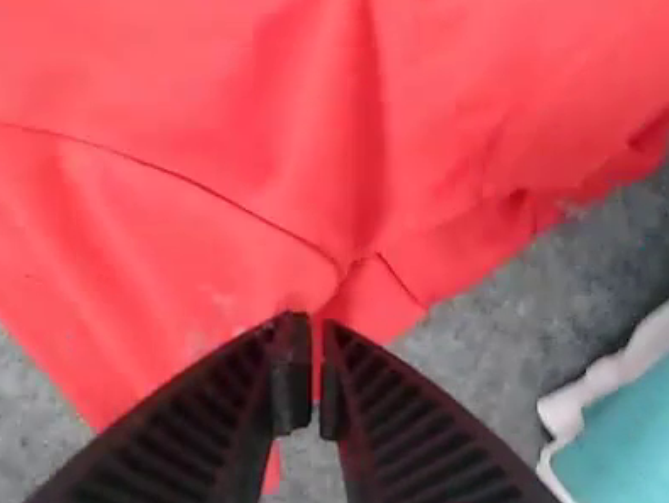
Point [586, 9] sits 17.7 centimetres from the camera.
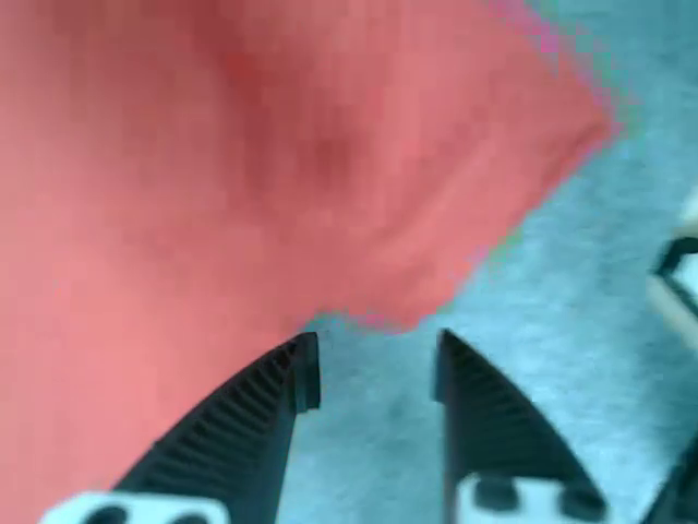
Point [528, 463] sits 8.3 centimetres from the camera.
